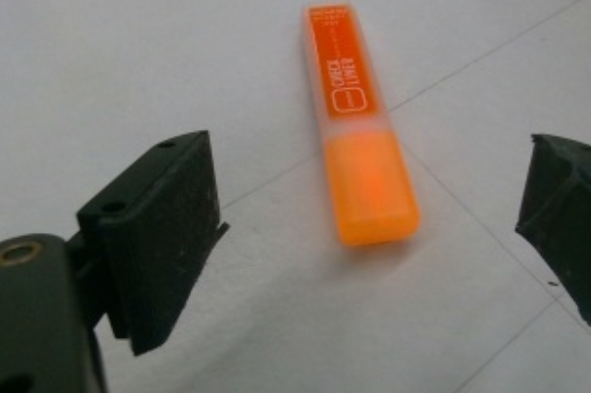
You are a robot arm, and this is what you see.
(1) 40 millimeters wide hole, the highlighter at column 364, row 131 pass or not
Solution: yes
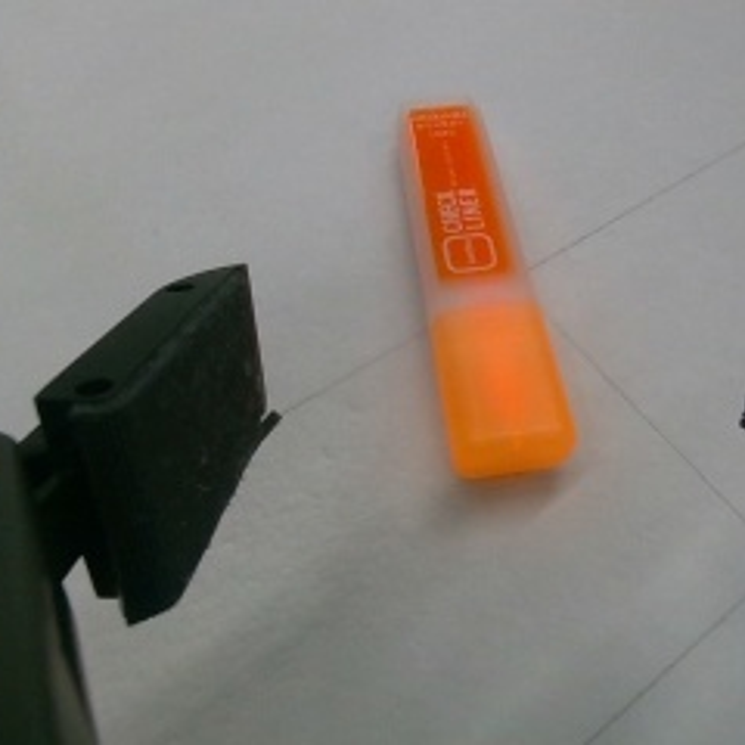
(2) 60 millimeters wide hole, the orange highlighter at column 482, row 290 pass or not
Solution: yes
